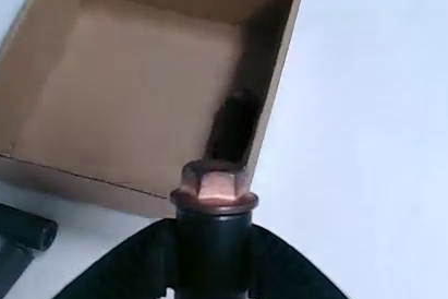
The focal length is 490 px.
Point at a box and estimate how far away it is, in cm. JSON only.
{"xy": [135, 48], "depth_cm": 33.3}
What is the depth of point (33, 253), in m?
0.272
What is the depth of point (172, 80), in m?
0.323
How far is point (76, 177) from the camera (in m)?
0.245
